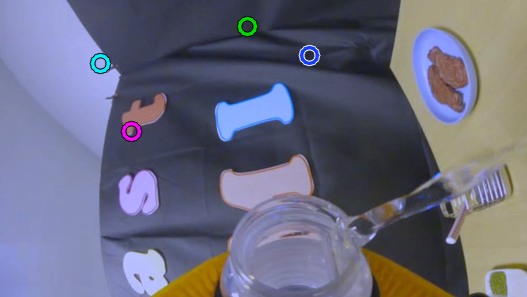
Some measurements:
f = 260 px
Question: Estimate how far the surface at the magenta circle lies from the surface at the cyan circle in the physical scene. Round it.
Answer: 90 centimeters

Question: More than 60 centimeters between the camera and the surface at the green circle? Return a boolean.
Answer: True

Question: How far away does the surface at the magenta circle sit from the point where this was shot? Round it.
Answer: 126 centimeters

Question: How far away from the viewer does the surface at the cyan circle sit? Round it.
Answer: 159 centimeters

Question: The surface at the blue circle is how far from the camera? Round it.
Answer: 97 centimeters

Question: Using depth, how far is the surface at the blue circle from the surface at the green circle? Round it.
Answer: 38 centimeters

